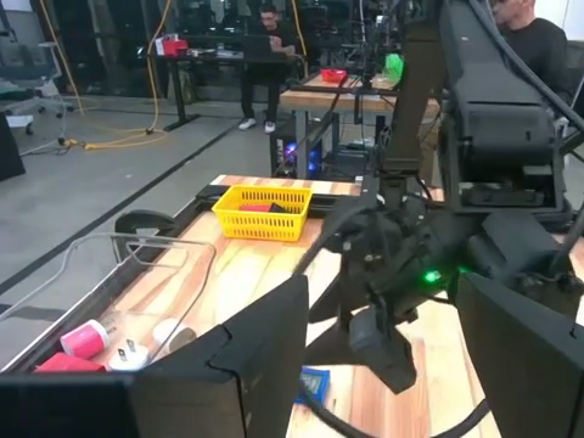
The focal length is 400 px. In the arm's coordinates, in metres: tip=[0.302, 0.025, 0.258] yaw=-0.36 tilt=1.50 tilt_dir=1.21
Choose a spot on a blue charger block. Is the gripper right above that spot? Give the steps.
Blue charger block: pixel (314, 377)
Spot straight below the gripper: below the picture
Error right in the picture ≈ -0.046 m
Error up in the picture ≈ 0.221 m
Picture right, in the arm's axes = (cos(yaw), sin(yaw)) = (cos(-0.36), sin(-0.36)) = (0.936, -0.352)
Picture up, in the arm's axes = (-sin(yaw), cos(yaw)) = (0.352, 0.936)
Move = error right × picture right + error up × picture up = -0.046 × (0.936, -0.352) + 0.221 × (0.352, 0.936) = (0.035, 0.223) m
Target = tip + move = (0.302, 0.025) + (0.035, 0.223) = (0.337, 0.248) m
Distance to move = √(0.035² + 0.223²) = 0.226 m
Lined up (within 0.02 m)? 0.226 ≥ 0.02, so no
